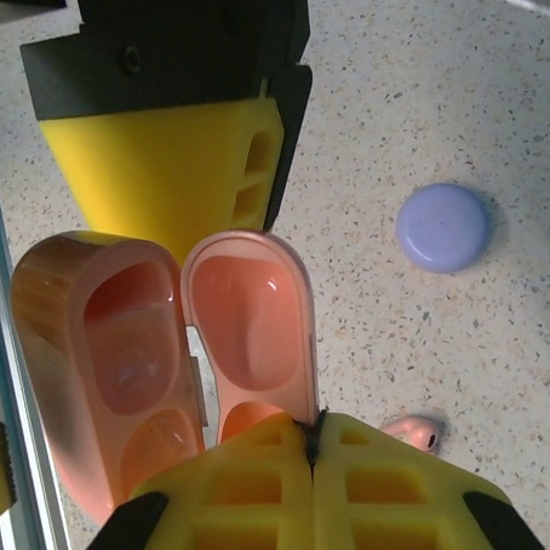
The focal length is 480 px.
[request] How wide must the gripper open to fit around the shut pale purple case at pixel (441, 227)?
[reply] Around 4.8 cm across.
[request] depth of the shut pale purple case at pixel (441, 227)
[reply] 24.9 cm.
